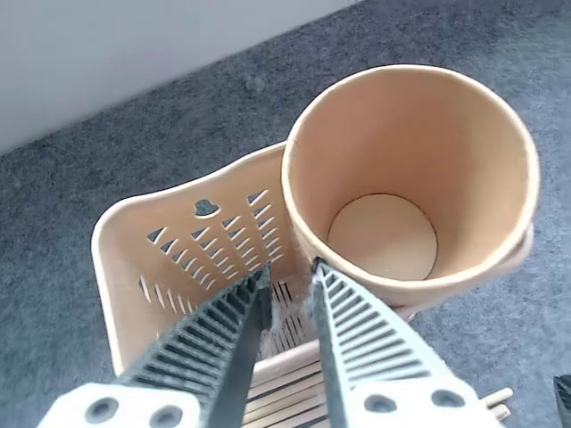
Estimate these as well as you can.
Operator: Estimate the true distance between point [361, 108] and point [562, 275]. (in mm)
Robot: 227 millimetres
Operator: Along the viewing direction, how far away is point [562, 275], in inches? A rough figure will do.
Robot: 11 inches
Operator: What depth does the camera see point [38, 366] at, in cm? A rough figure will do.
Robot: 29 centimetres
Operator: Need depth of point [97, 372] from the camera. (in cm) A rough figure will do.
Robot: 29 centimetres
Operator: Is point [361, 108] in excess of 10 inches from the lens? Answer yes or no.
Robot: no
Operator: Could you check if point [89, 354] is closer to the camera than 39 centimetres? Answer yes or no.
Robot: yes
